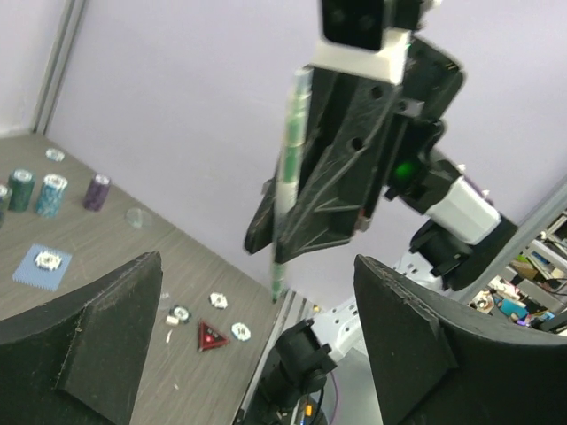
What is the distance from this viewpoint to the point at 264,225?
0.196 m

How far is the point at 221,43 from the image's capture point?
0.770 meters

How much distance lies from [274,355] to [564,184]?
0.601 meters

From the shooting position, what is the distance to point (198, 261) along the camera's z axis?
81.5 cm

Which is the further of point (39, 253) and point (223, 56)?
point (223, 56)

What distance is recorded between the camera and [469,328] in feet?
0.247

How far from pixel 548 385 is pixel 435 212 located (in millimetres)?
406

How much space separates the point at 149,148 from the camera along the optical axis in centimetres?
86.6

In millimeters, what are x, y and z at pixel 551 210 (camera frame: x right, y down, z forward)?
(484, -4, 714)

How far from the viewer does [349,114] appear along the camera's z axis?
0.222 meters

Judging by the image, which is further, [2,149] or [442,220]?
[2,149]

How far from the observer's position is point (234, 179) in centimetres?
84.5

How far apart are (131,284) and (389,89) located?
175mm

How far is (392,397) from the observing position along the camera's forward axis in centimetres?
10.7

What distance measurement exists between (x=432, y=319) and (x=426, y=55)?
0.842ft

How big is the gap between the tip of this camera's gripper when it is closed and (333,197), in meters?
0.096

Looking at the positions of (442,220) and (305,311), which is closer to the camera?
(442,220)

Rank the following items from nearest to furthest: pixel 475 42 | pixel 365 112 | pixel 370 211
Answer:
pixel 365 112 < pixel 370 211 < pixel 475 42

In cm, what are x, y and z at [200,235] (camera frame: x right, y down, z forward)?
(-19.5, 5.3, 89.0)

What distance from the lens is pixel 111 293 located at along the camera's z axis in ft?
0.318

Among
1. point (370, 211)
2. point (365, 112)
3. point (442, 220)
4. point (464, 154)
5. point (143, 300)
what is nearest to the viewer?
point (143, 300)

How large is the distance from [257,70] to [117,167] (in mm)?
409

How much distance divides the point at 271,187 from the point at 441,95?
6.91 inches

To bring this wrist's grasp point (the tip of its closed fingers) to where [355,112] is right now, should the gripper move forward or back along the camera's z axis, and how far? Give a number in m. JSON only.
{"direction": "forward", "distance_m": 0.073}

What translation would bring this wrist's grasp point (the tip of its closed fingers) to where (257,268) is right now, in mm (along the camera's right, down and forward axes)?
(-51, 112, 738)

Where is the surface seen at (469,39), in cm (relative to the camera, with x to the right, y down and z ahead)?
(32.4, -30.2, 68.2)

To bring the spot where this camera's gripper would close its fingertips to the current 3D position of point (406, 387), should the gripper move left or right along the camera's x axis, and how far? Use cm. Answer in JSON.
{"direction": "right", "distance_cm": 4.1}
